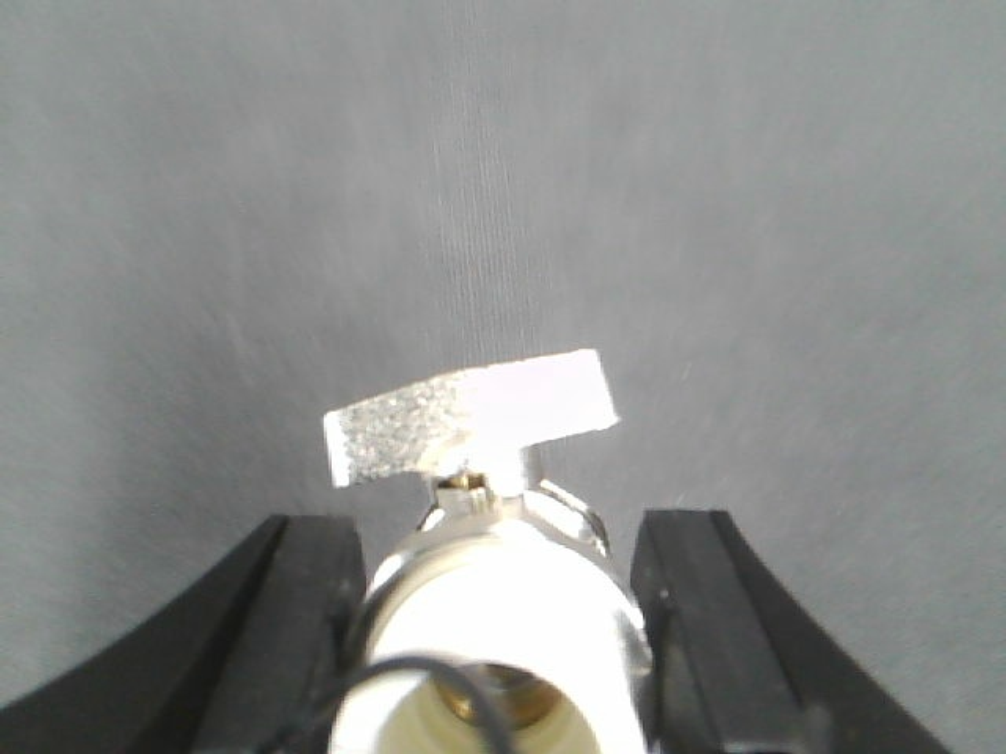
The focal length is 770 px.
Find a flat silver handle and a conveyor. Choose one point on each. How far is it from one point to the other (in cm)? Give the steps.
Flat silver handle: at (467, 415), depth ≈ 10.5 cm
Conveyor: at (470, 189), depth ≈ 34.2 cm
Gap across the image ≈ 7.8 cm
Depth gap = 34.2 - 10.5 = 23.7 cm
Distance = √(gap across the image² + depth gap²) = √(7.8² + 23.7²) = 25.0 cm
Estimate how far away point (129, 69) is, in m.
0.37
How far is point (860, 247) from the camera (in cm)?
32.9
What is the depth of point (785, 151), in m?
0.34
